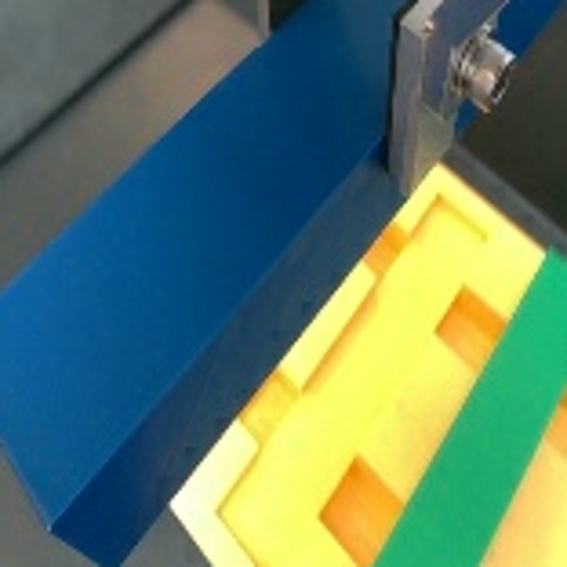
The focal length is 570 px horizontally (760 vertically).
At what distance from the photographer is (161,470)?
0.135 m

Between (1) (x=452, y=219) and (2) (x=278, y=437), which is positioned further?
(1) (x=452, y=219)

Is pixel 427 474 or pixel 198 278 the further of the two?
pixel 427 474

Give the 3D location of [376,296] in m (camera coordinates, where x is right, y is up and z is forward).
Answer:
(0.057, -0.005, 0.349)

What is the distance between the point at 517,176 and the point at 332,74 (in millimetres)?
310

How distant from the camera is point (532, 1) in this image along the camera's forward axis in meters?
0.175

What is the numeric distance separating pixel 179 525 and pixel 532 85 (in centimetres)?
31.3

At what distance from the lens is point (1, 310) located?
13.0 cm

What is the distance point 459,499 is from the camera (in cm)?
26.8

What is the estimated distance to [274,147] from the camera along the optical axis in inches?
5.65

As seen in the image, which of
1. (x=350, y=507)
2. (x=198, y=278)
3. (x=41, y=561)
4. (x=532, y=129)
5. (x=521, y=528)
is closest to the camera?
(x=198, y=278)

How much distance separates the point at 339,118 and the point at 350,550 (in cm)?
21.9

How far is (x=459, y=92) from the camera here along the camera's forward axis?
0.415 ft

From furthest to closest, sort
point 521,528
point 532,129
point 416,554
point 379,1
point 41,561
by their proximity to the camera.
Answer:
point 532,129 > point 41,561 > point 521,528 > point 416,554 > point 379,1

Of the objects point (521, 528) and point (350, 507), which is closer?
point (521, 528)

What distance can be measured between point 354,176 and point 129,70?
1.313 feet

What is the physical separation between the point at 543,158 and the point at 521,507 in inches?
7.67

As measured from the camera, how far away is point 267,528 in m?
0.306

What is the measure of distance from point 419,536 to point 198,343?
178mm

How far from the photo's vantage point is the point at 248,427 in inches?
13.20

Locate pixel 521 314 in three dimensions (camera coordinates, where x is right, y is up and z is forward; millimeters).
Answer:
(129, -13, 301)

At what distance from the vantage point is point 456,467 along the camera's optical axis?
27.4cm

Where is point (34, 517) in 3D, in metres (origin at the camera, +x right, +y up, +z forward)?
(-0.149, -0.105, 0.359)
